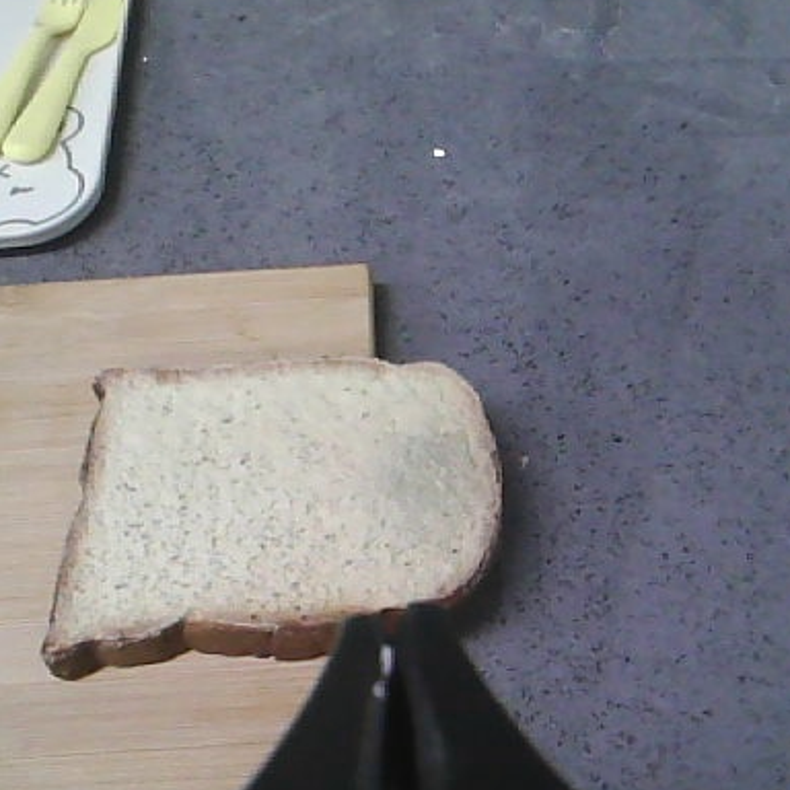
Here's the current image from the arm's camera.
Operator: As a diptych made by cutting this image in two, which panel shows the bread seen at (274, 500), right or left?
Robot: Left
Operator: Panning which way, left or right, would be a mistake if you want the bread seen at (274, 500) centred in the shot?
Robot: Right
